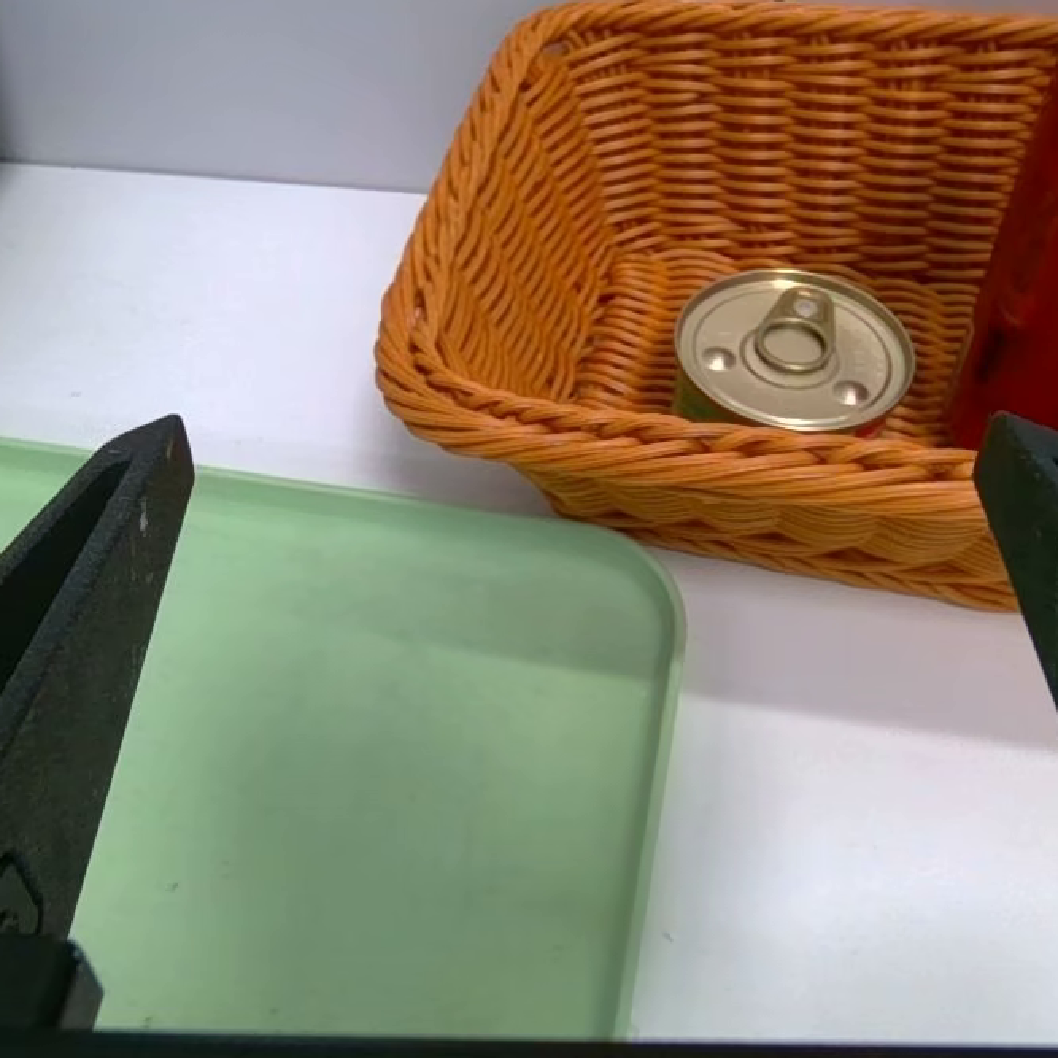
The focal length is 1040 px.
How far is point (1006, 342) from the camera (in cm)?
26.9
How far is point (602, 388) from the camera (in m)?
0.34
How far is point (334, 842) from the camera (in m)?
0.26
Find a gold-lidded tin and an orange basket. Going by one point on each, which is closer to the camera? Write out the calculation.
Gold-lidded tin: pixel (790, 340), depth ≈ 29.3 cm
Orange basket: pixel (706, 139), depth ≈ 35.3 cm
Comparison: 29.3 < 35.3
Answer: gold-lidded tin
